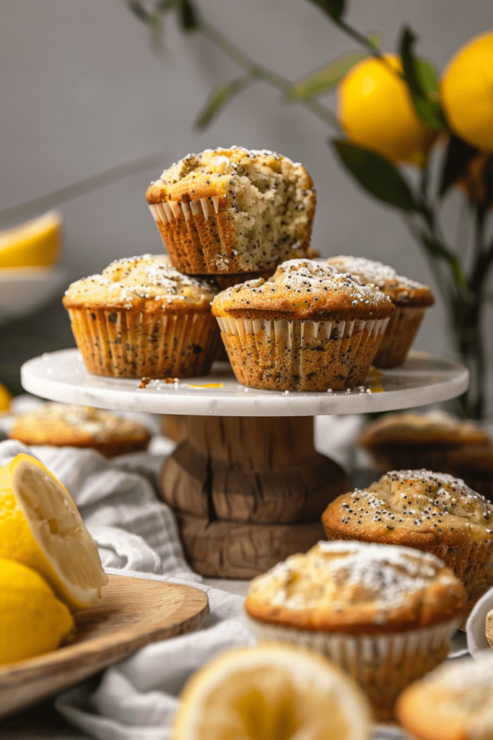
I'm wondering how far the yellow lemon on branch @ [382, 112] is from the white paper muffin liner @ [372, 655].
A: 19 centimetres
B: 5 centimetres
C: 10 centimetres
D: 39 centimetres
D
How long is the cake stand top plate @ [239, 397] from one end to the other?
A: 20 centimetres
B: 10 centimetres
A
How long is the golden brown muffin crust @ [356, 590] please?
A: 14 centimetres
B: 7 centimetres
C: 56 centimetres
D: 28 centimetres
B
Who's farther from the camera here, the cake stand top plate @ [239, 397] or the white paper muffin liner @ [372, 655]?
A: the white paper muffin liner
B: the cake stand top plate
B
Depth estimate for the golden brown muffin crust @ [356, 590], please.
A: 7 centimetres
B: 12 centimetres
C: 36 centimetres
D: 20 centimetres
C
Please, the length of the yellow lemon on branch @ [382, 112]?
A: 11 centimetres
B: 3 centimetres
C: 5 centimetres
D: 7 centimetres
D
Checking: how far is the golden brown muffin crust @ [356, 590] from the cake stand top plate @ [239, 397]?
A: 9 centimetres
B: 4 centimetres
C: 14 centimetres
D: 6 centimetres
C
